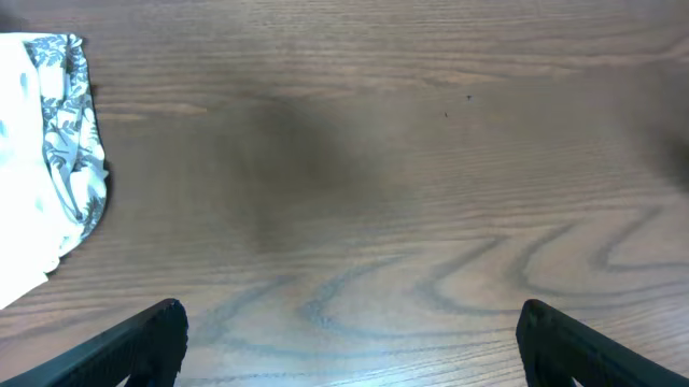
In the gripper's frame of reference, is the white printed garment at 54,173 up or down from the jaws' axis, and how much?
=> 36 mm down.
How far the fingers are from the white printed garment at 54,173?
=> Roughly 306 mm.
